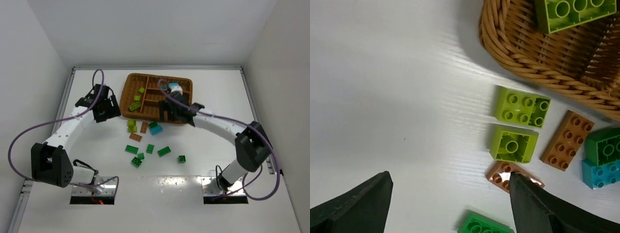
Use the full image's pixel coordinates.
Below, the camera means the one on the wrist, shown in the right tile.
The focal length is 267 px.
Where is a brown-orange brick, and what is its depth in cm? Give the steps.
Pixel: (567, 139)
Endpoints: (552, 166), (581, 116)
Apparent span = sqrt((581 - 552)**2 + (166 - 116)**2) = 58 px
Real span ~ 6.2 cm
Distance from the camera = focal length * real span / apparent span = 267 * 6.2 / 58 = 28.5 cm
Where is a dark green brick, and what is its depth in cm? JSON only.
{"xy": [611, 146], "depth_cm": 29.2}
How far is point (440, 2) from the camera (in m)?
0.229
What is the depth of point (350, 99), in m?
0.245
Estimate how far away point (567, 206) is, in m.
0.095
